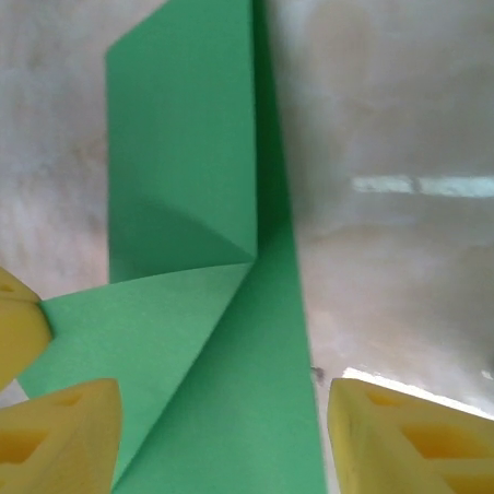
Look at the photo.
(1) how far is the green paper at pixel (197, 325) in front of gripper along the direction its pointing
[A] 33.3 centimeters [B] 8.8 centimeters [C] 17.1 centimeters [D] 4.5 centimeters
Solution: [D]
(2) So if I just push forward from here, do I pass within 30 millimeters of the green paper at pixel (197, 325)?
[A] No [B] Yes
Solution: [B]
